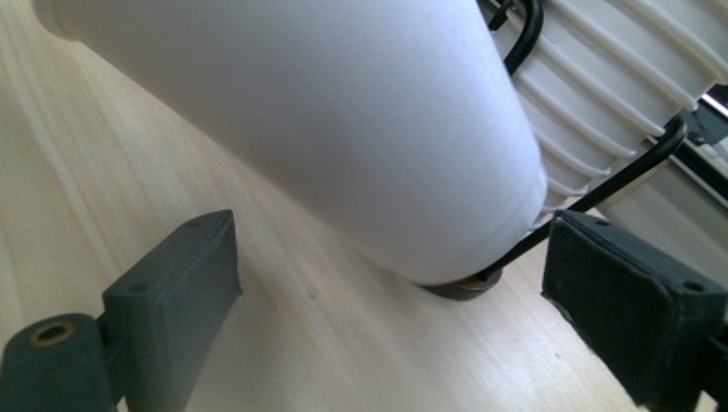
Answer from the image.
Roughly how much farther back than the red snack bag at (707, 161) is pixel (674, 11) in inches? Red snack bag not found.
I want to know how far pixel (385, 299) is from the camera. Answer in inches. About 7.4 inches.
